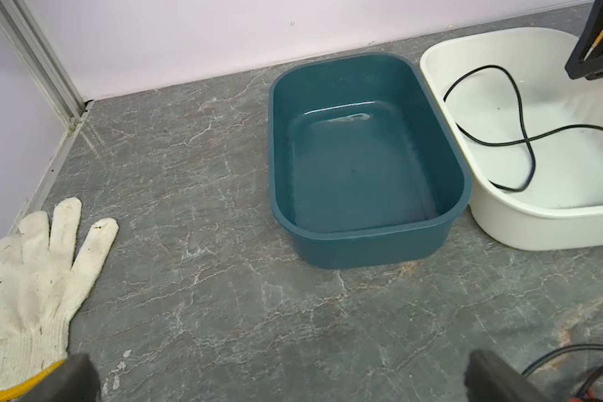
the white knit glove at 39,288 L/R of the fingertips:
left
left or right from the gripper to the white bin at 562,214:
right
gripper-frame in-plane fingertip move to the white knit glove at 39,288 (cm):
left: 23.3 and down: 18.7
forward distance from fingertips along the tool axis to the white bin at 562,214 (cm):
15.5
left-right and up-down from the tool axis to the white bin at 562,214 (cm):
right: 20.5 and down: 5.9
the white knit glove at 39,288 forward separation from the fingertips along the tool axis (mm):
227
